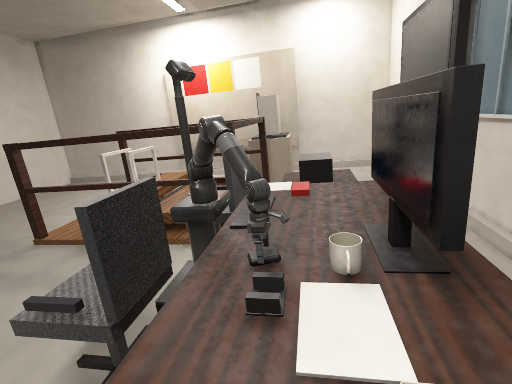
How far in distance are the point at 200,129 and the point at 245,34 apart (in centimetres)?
533.2

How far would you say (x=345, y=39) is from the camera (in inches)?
208.49

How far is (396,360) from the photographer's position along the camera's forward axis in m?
0.544

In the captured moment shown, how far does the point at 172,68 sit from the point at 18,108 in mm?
6738

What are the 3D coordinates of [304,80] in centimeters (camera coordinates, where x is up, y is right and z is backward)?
(227.1, 98.8, -563.2)

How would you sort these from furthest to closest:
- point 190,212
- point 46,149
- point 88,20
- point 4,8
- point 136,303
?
point 46,149 > point 88,20 > point 4,8 > point 190,212 > point 136,303

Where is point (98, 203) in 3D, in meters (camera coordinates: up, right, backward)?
(-0.041, -0.560, -0.982)

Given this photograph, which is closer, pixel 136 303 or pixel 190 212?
pixel 136 303

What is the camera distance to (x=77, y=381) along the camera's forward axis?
1.463 m

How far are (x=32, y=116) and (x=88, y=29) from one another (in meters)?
2.368

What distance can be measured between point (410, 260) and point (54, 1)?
6.349 meters

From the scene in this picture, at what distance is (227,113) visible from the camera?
5.989 meters

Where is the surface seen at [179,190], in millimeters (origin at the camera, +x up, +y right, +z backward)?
(22, -1117, -4036)

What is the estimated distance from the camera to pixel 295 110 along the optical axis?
18.746 feet

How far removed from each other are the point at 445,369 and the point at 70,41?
27.182ft

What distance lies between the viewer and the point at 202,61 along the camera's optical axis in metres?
5.779

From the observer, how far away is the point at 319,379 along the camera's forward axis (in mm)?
533

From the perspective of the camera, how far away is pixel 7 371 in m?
1.571

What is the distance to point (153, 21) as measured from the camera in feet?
19.188

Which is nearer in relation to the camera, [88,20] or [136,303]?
[136,303]

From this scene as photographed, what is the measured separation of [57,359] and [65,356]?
0.040 metres

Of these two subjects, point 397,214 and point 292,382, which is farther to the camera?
point 397,214

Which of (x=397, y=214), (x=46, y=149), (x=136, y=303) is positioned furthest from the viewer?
(x=46, y=149)
